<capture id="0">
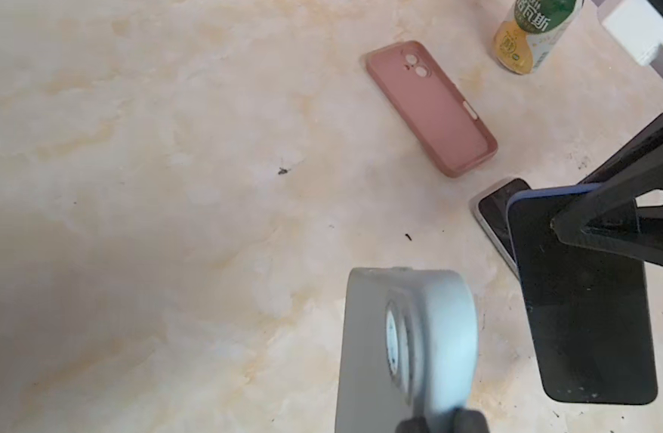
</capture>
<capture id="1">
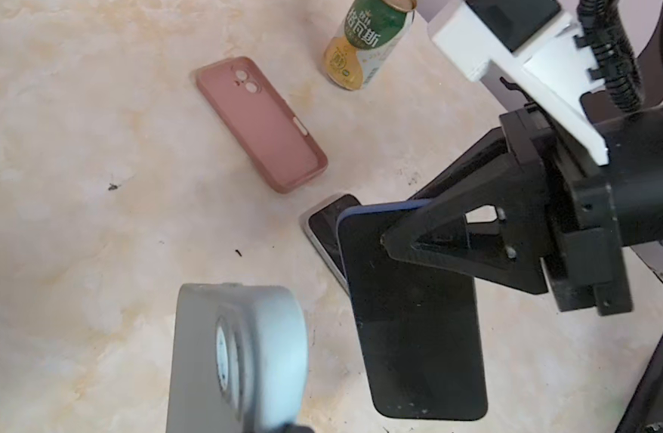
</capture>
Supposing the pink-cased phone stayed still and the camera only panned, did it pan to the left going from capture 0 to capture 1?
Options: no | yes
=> no
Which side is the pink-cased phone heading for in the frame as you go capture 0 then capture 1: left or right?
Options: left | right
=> left
